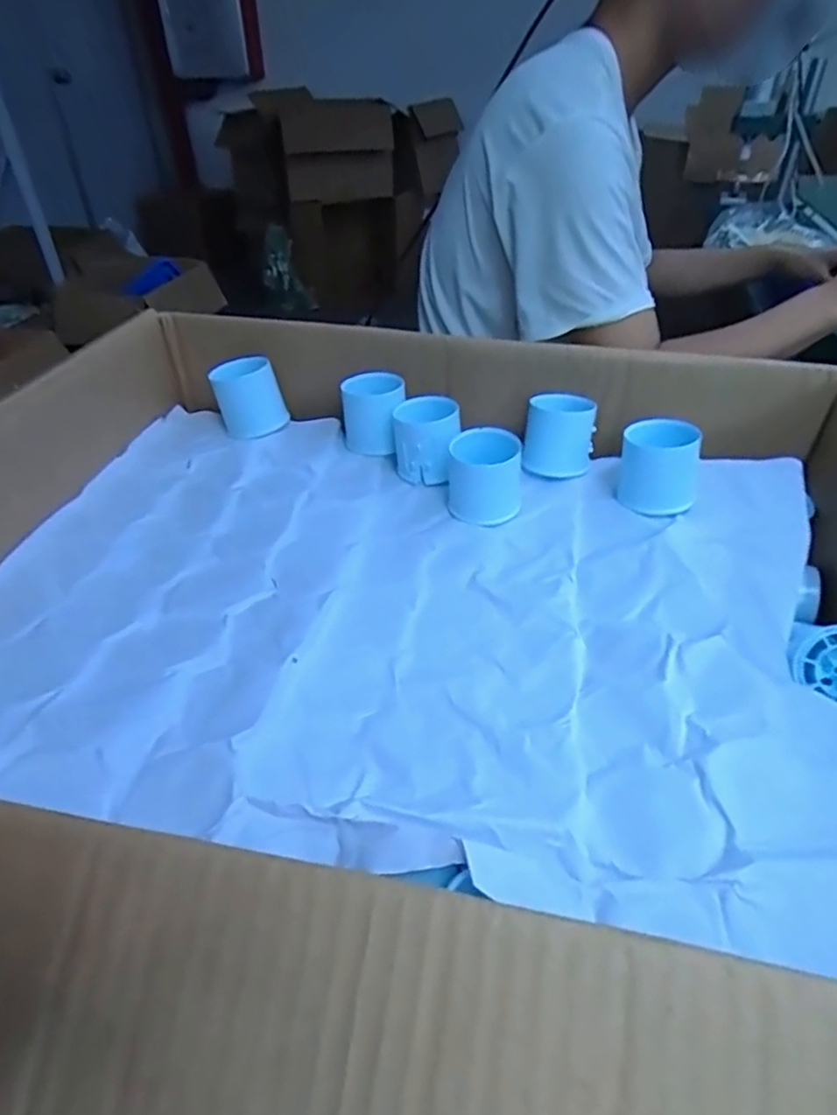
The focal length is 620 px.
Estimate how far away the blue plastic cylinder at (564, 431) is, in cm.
49.4
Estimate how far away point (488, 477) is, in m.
0.440
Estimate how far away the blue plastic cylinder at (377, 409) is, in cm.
52.0
